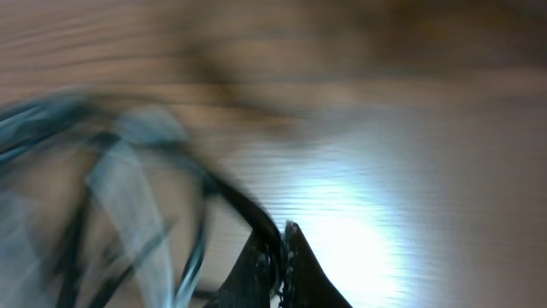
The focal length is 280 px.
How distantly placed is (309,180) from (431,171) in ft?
0.220

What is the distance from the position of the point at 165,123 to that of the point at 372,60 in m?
0.143

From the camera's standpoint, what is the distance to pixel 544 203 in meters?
0.133

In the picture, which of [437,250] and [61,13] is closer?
[437,250]

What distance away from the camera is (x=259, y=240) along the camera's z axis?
0.082 metres

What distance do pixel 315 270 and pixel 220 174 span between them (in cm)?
14.1

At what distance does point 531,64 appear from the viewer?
0.120 meters

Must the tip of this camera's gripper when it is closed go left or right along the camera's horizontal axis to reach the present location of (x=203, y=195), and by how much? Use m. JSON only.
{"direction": "left", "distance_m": 0.050}

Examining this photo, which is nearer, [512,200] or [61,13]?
[512,200]

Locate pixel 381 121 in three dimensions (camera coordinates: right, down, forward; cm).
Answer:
(5.9, -1.6, 14.9)

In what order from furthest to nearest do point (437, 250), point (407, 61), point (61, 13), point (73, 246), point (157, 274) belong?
point (73, 246) → point (157, 274) → point (61, 13) → point (437, 250) → point (407, 61)

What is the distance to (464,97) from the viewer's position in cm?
13.2

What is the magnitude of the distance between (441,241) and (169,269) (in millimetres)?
205

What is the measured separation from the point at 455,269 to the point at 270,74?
0.509 feet

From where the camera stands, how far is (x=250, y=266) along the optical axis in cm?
6.7

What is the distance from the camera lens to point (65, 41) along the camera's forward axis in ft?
0.693

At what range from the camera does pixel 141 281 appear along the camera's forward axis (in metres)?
0.243

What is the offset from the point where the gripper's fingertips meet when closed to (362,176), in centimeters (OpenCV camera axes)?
(5.4, -2.1, 6.6)

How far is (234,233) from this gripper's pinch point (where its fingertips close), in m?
0.120

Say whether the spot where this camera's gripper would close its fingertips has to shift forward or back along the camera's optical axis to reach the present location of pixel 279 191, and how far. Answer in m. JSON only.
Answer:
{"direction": "forward", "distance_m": 0.088}

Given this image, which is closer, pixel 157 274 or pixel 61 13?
pixel 61 13

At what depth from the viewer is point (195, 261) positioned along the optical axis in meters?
0.227

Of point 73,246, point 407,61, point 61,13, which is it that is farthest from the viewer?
point 73,246

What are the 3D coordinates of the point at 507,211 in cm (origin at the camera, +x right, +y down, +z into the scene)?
(12.0, 3.0, 14.0)

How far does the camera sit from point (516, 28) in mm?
118

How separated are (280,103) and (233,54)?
0.134 feet

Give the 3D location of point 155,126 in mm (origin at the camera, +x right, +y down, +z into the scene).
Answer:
(-85, -19, 203)
